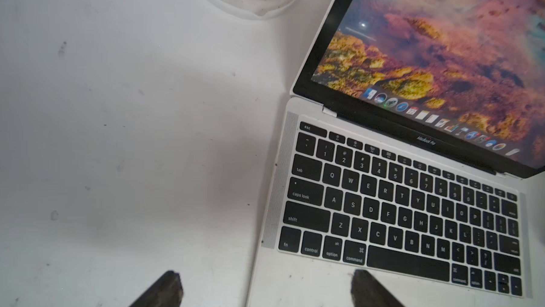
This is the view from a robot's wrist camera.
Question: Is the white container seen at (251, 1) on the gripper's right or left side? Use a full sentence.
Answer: Relative to the end effector, the white container falls on the left.

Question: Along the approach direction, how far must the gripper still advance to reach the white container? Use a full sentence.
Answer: To be level with the white container, the gripper must still advance 0.15 m.

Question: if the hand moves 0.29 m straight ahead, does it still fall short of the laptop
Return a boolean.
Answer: false

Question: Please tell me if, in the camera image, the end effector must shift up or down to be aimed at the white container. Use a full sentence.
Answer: In the camera picture, the vertical way to aim at the white container is up.

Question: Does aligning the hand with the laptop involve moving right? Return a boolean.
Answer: true

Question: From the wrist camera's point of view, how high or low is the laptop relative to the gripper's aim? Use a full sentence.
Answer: In the tool frame, the up-or-down offset from the tool line to the laptop is 0.04 m up.

